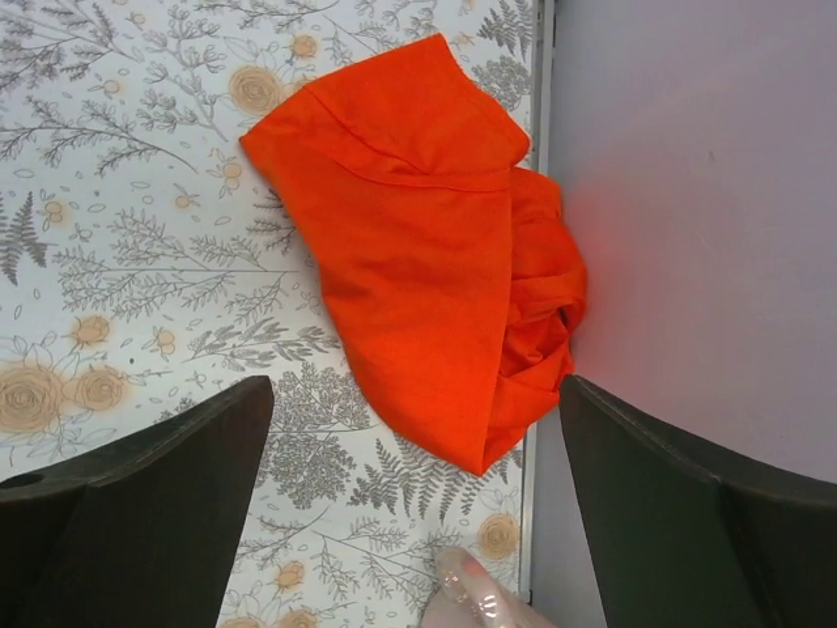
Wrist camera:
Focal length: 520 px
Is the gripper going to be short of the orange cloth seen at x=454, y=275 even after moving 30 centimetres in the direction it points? No.
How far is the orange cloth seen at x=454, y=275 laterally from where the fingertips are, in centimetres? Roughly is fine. Right: 3 centimetres.
